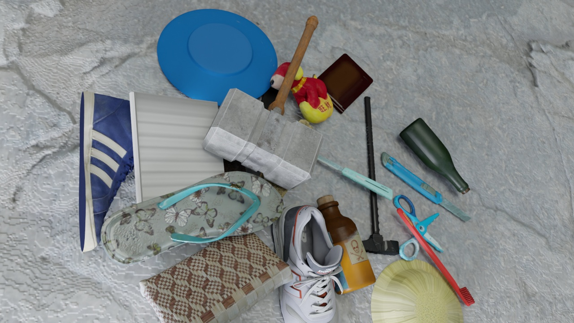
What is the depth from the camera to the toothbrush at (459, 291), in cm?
74.3
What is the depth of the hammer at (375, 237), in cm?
78.6
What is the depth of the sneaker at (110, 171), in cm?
60.8
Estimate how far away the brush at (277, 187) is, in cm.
71.3
